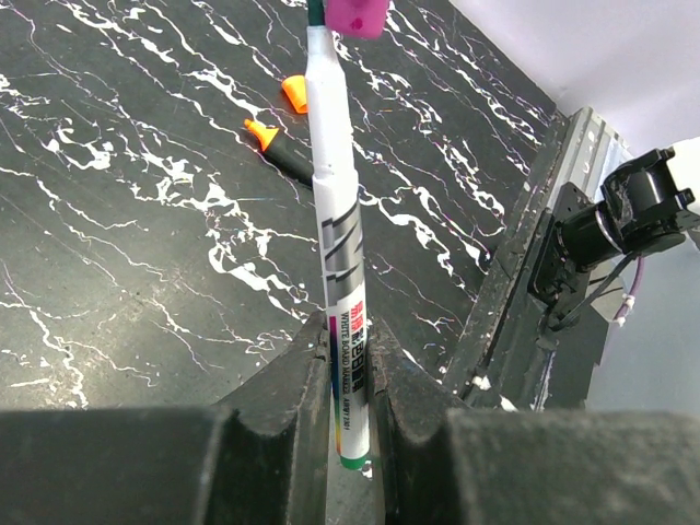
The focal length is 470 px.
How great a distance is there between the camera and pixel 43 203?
30.8cm

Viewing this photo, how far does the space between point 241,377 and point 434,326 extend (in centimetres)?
18.0

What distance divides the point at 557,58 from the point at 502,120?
17.8cm

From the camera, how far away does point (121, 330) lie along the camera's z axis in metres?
0.300

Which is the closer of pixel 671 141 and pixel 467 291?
pixel 467 291

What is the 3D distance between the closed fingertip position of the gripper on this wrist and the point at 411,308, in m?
0.274

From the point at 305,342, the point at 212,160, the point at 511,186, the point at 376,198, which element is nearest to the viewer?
the point at 305,342

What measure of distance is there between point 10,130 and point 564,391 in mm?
512

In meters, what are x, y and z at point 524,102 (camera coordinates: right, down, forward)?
(0.241, -0.221, 0.647)

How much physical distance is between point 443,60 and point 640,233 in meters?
0.312

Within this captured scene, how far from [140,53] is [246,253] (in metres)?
0.191

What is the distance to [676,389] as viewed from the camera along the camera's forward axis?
55.4cm

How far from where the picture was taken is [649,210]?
440mm

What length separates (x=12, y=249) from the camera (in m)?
0.290

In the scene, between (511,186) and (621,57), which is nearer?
(511,186)

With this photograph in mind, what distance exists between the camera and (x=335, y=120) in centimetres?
9.0

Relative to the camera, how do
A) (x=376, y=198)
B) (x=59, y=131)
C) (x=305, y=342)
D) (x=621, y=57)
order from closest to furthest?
(x=305, y=342) < (x=59, y=131) < (x=376, y=198) < (x=621, y=57)

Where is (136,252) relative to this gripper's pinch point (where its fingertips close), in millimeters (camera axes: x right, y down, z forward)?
(-146, -26, 175)

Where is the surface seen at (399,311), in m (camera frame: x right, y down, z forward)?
(0.043, 0.042, 0.410)

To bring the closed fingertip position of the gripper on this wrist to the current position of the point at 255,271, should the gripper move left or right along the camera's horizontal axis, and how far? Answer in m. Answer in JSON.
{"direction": "left", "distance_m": 0.071}

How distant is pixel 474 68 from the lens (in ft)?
2.037

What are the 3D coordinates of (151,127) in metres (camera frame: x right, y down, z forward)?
(-0.153, -0.104, 0.367)

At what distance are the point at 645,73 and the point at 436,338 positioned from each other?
0.523 metres

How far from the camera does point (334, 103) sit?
0.291ft

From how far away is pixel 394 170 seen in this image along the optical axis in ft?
1.554

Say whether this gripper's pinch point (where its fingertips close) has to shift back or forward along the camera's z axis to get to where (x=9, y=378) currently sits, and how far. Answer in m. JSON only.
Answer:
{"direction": "forward", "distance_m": 0.114}

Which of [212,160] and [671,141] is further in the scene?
[671,141]
